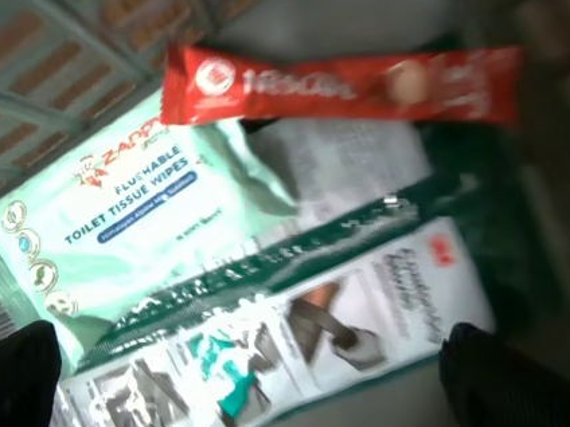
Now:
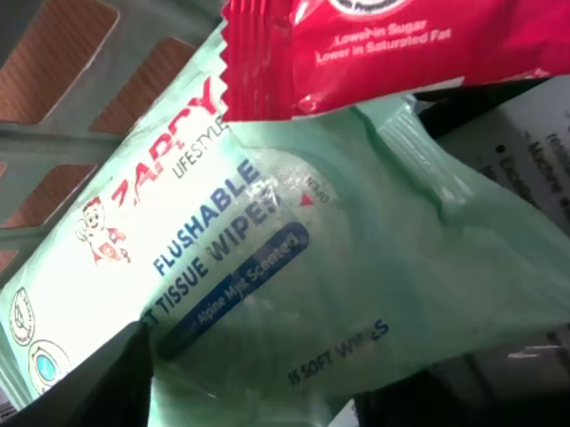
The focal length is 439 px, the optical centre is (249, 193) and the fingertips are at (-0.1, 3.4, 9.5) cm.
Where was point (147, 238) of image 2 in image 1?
[118, 175]
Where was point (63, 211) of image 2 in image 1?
[51, 160]
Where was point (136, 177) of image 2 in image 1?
[119, 148]
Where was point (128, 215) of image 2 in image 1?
[109, 164]
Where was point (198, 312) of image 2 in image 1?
[135, 211]
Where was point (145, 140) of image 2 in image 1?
[124, 131]
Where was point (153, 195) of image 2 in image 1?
[128, 156]
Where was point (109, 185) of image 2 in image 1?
[100, 150]
